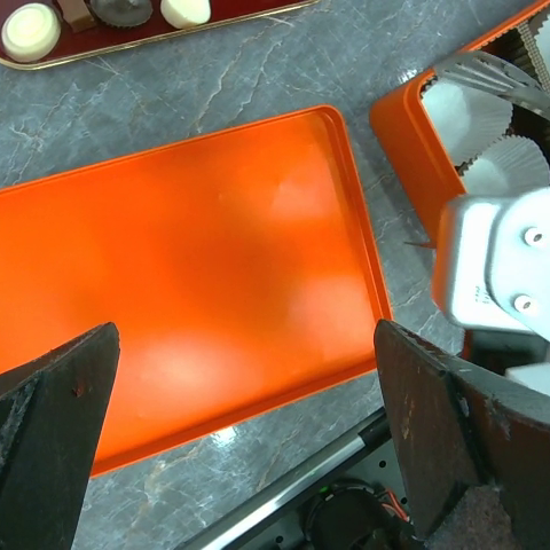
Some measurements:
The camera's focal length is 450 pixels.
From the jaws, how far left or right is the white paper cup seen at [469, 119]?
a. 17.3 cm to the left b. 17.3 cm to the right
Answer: b
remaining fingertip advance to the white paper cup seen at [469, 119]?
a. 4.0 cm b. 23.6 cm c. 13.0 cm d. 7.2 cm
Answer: b
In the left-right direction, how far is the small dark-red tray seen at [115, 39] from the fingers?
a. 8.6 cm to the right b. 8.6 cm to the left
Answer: b
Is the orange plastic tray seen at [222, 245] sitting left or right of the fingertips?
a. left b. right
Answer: a
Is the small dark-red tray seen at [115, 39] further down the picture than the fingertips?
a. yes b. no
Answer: b
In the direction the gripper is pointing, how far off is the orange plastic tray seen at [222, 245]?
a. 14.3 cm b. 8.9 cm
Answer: a
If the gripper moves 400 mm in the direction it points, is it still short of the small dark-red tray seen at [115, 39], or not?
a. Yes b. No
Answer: b
